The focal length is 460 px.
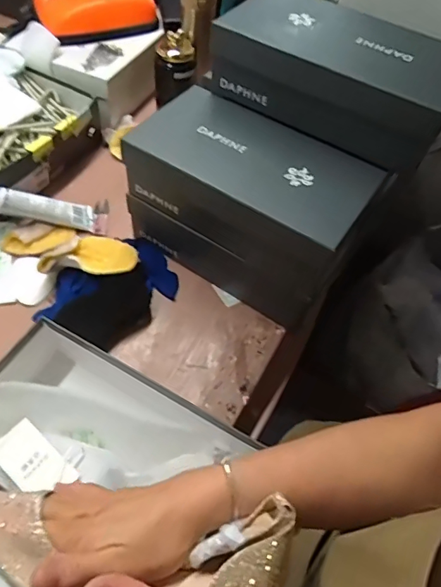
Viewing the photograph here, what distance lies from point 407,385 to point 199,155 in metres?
0.479

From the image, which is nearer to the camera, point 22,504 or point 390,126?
point 22,504

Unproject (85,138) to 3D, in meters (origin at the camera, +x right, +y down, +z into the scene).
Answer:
(-0.236, -0.270, 0.783)

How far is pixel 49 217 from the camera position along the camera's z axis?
0.678 meters

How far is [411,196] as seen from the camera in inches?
41.31

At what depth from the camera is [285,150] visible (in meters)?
0.581

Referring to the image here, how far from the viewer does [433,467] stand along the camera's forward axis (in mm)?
335

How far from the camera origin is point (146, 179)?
59.1 centimetres

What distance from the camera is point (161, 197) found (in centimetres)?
60.4

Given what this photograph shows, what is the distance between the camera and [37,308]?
0.642m

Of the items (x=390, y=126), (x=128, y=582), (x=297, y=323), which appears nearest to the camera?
(x=128, y=582)

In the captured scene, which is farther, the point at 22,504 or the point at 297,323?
the point at 297,323

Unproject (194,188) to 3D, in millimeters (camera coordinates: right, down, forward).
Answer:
(-31, -126, 544)

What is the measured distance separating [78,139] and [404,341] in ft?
2.115

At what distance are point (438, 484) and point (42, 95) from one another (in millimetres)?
819

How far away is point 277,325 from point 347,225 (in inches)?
7.82

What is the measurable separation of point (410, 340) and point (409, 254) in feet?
0.525

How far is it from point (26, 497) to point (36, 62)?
73.1cm

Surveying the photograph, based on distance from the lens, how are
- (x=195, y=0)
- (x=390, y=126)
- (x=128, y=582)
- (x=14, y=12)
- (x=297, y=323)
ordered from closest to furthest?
1. (x=128, y=582)
2. (x=390, y=126)
3. (x=297, y=323)
4. (x=195, y=0)
5. (x=14, y=12)

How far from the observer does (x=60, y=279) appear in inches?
26.27

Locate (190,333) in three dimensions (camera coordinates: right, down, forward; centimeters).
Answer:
(-4.2, 5.4, 64.6)

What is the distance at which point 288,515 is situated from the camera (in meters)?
0.326

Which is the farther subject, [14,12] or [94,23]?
[14,12]
